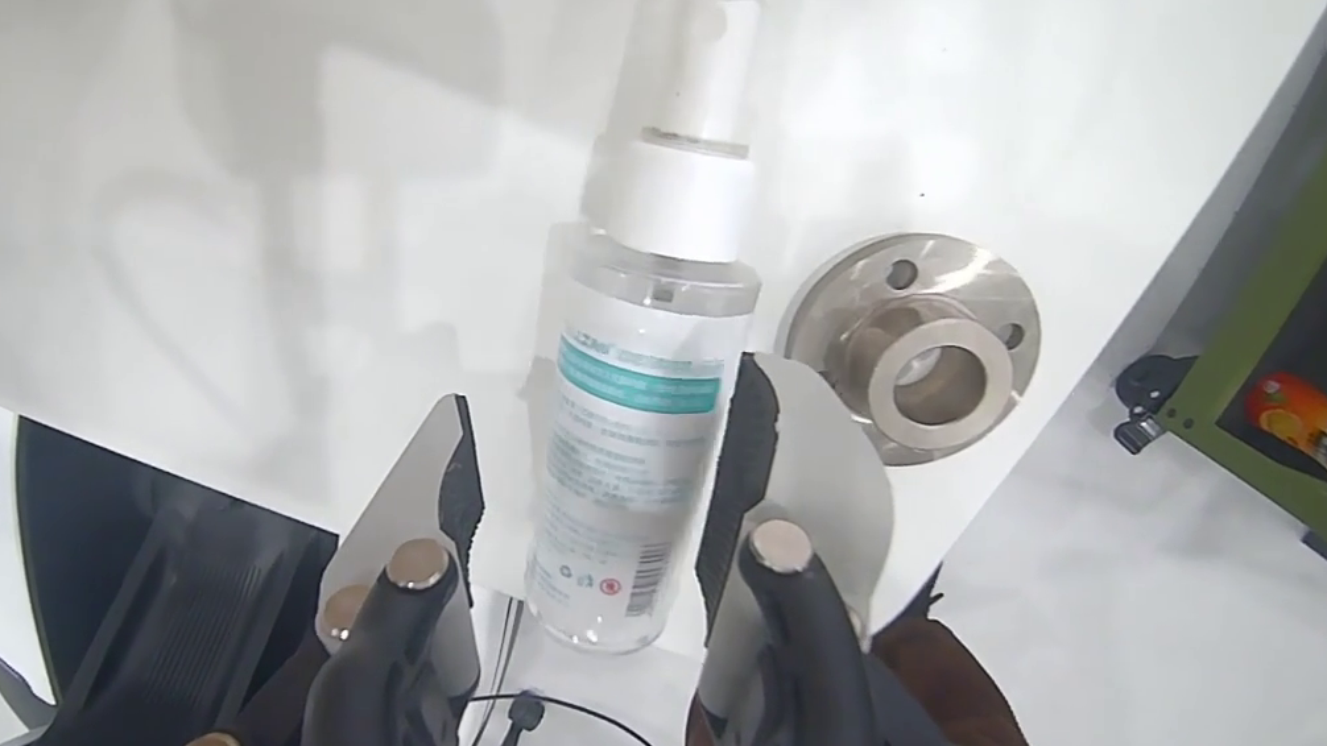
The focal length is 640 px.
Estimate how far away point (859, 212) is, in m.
0.139
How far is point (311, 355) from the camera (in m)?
0.171
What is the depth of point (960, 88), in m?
0.126
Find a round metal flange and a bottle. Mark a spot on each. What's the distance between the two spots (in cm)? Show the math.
Round metal flange: at (920, 326), depth ≈ 12.7 cm
Bottle: at (661, 297), depth ≈ 9.3 cm
Difference in the image plane ≈ 5.6 cm
Depth difference = 12.7 − 9.3 = 3.4 cm
Distance = √(difference in the image plane² + depth difference²) = √(5.6² + 3.4²) = 6.6 cm
